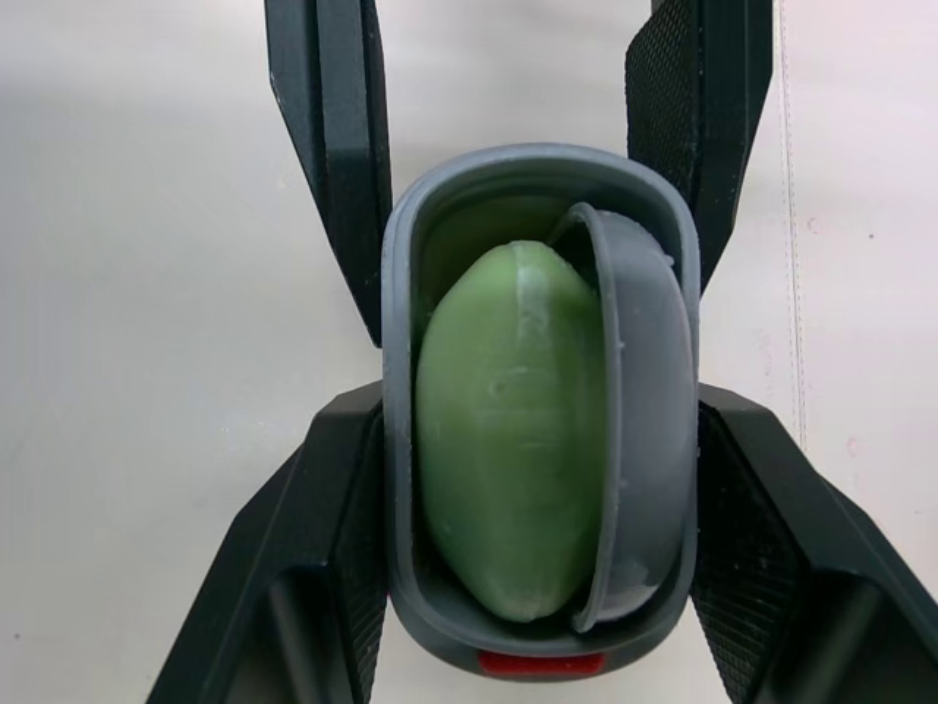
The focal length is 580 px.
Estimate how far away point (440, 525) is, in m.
0.07
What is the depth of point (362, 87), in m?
0.08
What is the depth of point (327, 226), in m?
0.08
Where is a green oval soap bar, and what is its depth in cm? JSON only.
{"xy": [506, 442], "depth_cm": 6.3}
